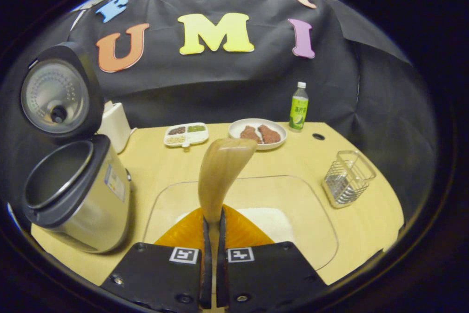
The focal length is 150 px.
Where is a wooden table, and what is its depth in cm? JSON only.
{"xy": [155, 164], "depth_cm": 41.8}
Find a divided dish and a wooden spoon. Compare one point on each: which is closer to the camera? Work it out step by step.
Divided dish: pixel (186, 134), depth: about 54.1 cm
Wooden spoon: pixel (223, 173), depth: about 8.8 cm
Depths: 8.8 < 54.1
Closer: wooden spoon
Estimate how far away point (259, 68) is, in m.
0.618
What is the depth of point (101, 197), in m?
0.164
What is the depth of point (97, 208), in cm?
14.8
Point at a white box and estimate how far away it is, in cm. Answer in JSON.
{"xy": [114, 124], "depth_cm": 41.7}
